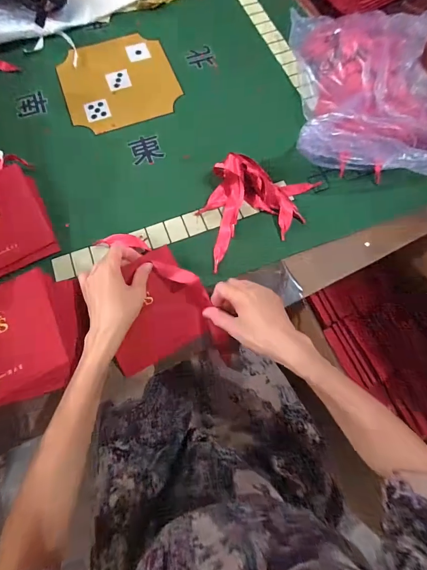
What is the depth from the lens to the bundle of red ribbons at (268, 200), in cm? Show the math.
Opposite edges: (254, 160), (214, 273)
Physical size across the view ~ 19.1 cm
Size in pixels = sqrt((254 - 214)**2 + (273 - 160)**2) = 120 px
Focal length ~ 290 px
Distance = focal length * physical size / size in pixels = 290 * 19.1 / 120 = 46.2 cm
